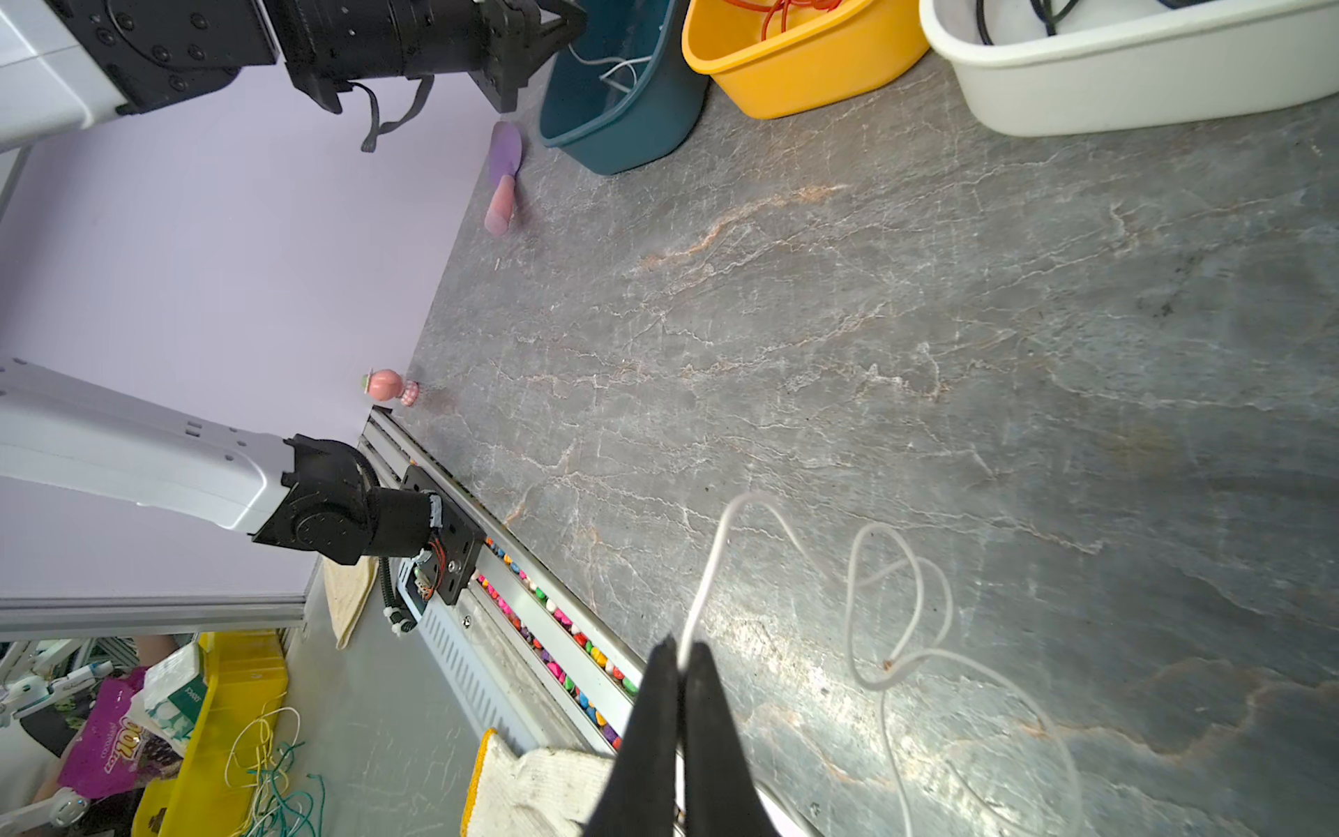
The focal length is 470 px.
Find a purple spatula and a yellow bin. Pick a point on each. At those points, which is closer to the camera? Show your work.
Purple spatula: at (504, 152), depth ≈ 62.3 cm
Yellow bin: at (839, 54), depth ≈ 25.9 cm
Compare the depths: 25.9 < 62.3
Answer: yellow bin
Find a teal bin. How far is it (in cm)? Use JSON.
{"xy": [616, 129], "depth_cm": 36.9}
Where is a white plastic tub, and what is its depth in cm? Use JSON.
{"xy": [1137, 65], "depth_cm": 16.4}
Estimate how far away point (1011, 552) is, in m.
0.190
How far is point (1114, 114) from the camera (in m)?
0.189
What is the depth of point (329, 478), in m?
0.394
